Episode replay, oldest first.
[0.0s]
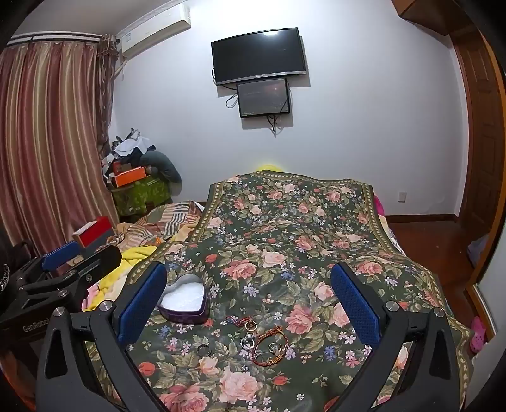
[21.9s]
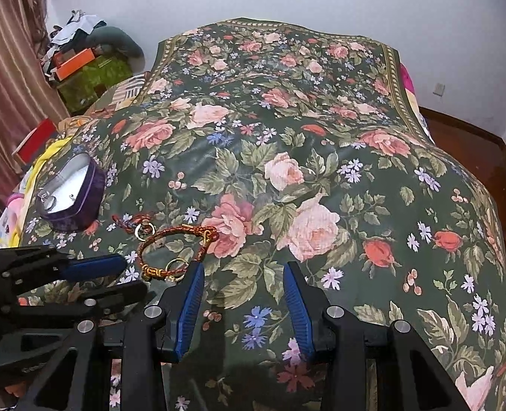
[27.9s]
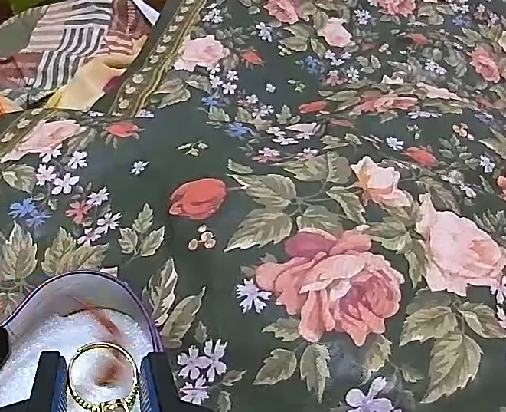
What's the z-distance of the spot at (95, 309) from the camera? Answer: About 174 mm
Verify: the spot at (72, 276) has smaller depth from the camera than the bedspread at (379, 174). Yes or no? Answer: Yes
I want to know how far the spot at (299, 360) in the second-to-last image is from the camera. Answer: About 85 mm
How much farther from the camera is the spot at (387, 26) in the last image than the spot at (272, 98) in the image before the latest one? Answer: 201 mm
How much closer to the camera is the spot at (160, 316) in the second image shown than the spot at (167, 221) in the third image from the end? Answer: 1060 mm
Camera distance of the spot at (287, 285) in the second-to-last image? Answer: About 104 mm
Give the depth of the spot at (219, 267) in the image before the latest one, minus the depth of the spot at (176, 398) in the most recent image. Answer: 64 mm
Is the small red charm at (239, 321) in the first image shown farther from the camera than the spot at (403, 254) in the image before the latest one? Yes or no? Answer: Yes
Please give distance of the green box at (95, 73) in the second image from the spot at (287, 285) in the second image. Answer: About 1688 mm
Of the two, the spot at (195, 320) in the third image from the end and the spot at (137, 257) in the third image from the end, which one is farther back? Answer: The spot at (137, 257) in the third image from the end
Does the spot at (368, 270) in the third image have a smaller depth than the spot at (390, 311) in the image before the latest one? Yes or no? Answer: No
